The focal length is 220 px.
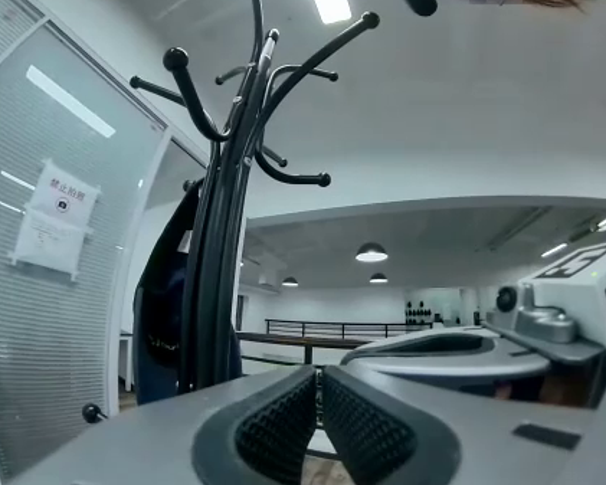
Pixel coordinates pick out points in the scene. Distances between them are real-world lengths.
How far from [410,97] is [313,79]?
1081 mm

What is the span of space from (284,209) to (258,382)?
2.118 metres

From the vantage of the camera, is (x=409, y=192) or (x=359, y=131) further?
(x=359, y=131)

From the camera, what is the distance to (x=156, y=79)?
1.227m

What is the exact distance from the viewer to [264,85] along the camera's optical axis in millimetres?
298

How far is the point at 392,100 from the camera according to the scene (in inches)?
81.37

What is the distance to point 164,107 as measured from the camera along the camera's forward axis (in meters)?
1.331

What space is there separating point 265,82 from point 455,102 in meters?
2.565

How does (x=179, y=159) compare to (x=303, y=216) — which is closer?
(x=179, y=159)

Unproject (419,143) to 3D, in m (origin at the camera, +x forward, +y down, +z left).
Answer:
(1.841, -0.975, -1.109)

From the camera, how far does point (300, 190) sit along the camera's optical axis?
215.3cm

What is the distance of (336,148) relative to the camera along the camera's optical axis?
215.7 centimetres

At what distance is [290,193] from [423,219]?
221.9 centimetres

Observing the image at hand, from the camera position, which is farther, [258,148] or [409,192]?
[409,192]

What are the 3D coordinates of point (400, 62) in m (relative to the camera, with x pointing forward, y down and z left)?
(1.802, -1.917, -0.996)

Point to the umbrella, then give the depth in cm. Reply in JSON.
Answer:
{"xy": [161, 320], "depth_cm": 21.1}

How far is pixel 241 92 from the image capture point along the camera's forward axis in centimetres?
26.5

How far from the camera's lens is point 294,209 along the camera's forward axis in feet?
6.918
